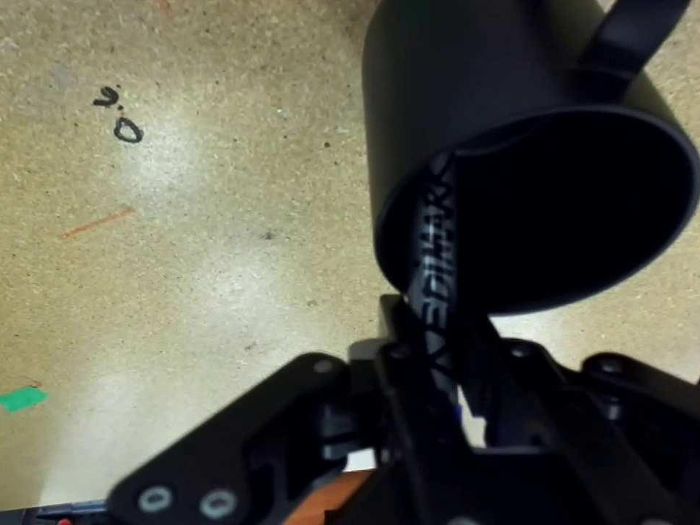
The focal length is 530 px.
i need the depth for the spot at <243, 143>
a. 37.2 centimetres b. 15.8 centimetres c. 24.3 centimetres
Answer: c
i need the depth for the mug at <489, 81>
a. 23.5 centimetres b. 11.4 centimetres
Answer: b
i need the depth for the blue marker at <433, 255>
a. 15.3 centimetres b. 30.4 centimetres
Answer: a
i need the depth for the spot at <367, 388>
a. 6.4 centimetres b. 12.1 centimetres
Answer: b
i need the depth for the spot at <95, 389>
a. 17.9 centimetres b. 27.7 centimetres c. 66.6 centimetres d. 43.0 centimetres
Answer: d
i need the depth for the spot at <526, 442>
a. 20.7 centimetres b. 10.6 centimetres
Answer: b
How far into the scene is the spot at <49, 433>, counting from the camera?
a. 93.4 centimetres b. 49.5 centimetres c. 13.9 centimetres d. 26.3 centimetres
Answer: b
